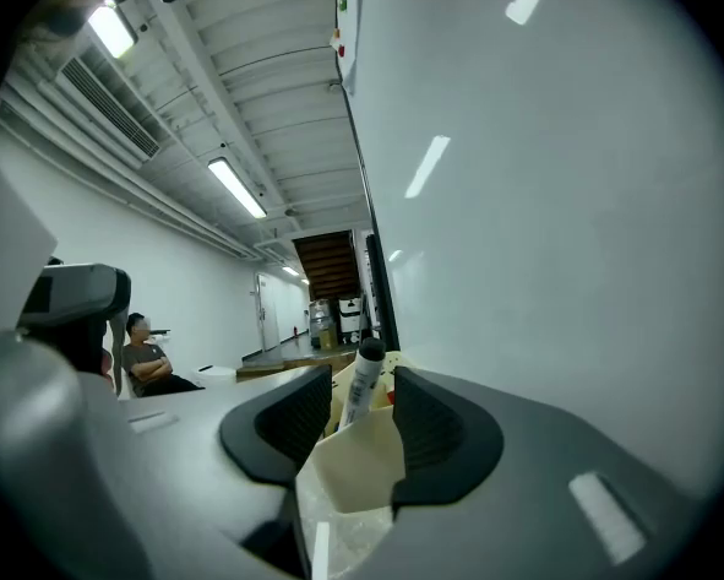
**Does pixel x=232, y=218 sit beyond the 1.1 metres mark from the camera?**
yes

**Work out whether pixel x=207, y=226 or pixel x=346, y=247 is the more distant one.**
pixel x=346, y=247

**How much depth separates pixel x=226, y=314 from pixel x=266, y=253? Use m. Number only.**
0.55

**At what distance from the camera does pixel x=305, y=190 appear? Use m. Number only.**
2.13

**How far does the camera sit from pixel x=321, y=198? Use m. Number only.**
2.14

